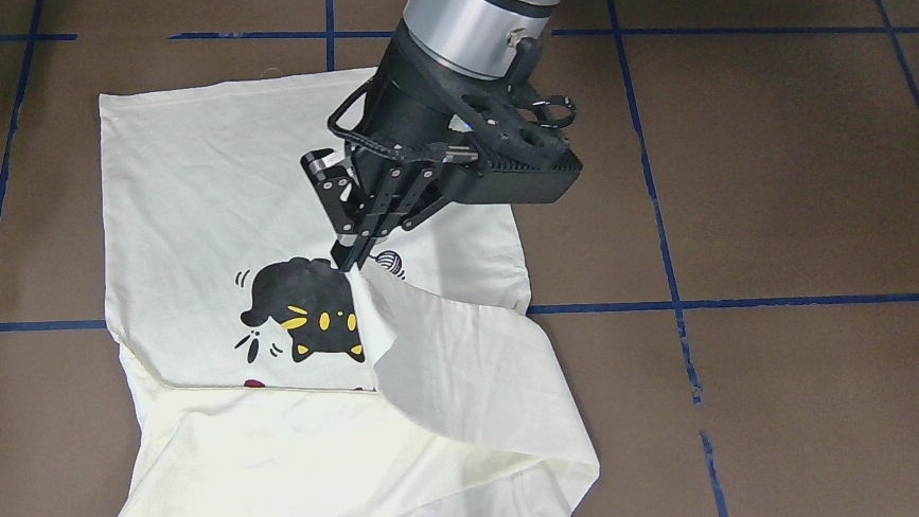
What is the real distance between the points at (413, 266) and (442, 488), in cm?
24.8
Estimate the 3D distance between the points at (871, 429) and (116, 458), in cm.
82.0
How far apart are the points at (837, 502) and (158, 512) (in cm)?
70.6
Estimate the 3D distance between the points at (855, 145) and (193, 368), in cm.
88.6
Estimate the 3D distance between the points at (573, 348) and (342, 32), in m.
0.52
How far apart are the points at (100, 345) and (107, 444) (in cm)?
10.8
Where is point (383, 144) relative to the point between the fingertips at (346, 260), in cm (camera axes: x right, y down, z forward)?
2.7, -7.5, -9.3
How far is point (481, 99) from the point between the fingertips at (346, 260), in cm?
18.6
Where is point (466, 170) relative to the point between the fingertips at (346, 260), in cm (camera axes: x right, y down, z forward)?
6.9, -5.4, -17.3
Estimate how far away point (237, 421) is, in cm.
76.6
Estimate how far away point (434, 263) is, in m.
0.86
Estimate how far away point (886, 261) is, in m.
0.89
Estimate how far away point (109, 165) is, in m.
0.90
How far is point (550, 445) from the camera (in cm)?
76.3
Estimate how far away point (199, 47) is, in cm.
98.0
